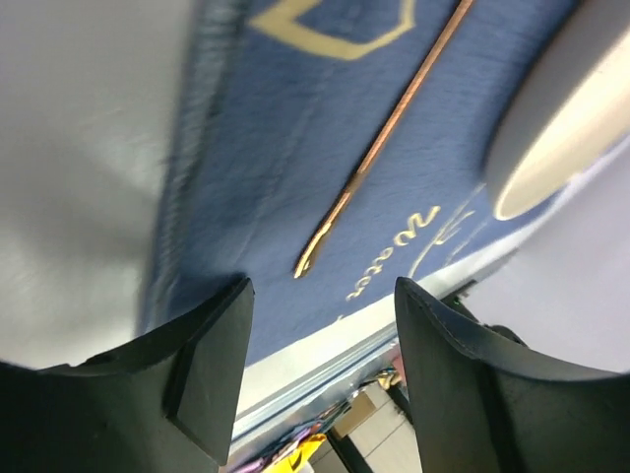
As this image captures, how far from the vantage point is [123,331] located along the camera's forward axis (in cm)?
12.3

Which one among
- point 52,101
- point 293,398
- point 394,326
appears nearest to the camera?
point 52,101

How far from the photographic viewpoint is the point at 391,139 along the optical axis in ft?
0.433

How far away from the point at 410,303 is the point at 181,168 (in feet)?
0.252

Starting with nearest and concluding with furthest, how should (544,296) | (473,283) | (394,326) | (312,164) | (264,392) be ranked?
(312,164), (264,392), (394,326), (473,283), (544,296)

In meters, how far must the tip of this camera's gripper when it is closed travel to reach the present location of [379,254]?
0.084

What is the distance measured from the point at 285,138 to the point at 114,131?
0.040m

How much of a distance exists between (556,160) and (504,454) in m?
0.259

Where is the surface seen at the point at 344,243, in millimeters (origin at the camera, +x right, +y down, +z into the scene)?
(11, 3, 180)

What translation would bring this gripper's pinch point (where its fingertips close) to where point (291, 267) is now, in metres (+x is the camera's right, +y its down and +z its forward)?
(-0.013, -0.006, 0.015)

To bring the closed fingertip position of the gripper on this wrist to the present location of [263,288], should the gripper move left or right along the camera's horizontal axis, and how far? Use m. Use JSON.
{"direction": "left", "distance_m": 0.025}

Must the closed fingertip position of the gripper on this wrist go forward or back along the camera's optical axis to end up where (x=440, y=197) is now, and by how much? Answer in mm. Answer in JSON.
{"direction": "forward", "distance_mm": 61}

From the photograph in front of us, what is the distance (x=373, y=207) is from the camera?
16.8 cm

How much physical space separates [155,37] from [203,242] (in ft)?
0.191

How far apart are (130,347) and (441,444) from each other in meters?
0.073

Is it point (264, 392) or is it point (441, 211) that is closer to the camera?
point (441, 211)

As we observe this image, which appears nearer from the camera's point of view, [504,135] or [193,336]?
[193,336]

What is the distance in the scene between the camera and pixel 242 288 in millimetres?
131

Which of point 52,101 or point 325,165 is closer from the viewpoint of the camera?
point 52,101

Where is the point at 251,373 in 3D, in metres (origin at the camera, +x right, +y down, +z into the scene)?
(-0.048, 0.095, 0.266)

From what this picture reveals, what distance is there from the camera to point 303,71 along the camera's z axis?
8.2cm

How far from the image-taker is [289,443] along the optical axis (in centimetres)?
70.5

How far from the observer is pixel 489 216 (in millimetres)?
332

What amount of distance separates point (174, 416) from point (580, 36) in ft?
0.547

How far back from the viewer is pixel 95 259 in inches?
3.66

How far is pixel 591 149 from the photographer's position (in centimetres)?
27.0

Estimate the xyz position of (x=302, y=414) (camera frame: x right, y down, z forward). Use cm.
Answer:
(-2.8, 28.2, 60.9)
